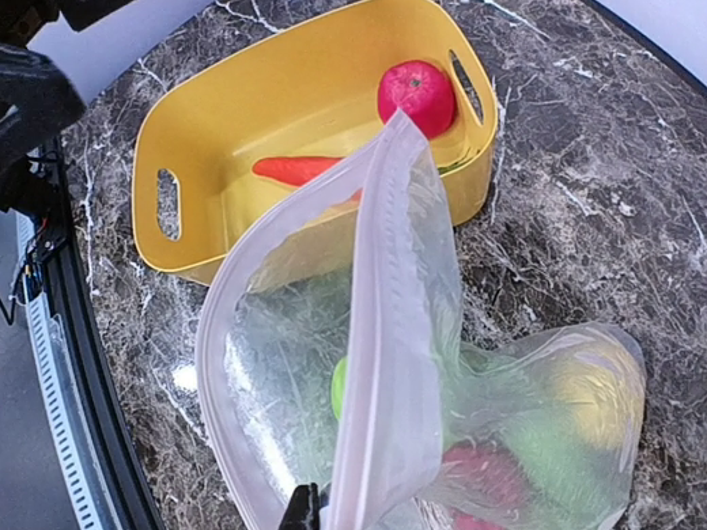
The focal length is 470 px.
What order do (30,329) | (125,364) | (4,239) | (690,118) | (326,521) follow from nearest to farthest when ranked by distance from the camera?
(326,521) → (690,118) → (125,364) → (30,329) → (4,239)

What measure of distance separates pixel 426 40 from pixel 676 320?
0.330m

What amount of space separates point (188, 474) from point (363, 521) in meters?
0.398

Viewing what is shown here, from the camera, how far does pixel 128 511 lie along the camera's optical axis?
405 millimetres

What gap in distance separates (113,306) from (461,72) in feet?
1.559

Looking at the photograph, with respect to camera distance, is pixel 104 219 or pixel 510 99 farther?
pixel 104 219

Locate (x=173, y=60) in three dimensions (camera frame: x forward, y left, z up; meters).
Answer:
(0.631, 0.272, 0.316)

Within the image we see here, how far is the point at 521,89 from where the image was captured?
436 millimetres

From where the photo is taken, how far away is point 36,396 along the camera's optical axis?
1.622ft

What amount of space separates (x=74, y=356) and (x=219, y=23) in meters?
0.523

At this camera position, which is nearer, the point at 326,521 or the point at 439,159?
the point at 326,521

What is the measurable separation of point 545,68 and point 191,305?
45.1 centimetres

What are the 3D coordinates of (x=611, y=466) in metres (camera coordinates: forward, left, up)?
(0.270, -0.181, -0.138)

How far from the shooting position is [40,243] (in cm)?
57.5

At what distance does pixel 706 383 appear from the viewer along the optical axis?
0.299 m

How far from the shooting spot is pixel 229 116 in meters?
0.464

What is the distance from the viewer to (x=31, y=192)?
55.7 cm

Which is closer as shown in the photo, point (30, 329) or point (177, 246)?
point (177, 246)

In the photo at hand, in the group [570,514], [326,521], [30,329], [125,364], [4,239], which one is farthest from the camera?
[4,239]

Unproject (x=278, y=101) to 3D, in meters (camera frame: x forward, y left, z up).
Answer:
(0.463, 0.077, 0.172)

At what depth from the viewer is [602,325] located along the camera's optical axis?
34.0 centimetres

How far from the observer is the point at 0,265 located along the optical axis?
1.999 ft

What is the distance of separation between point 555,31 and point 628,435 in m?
0.416
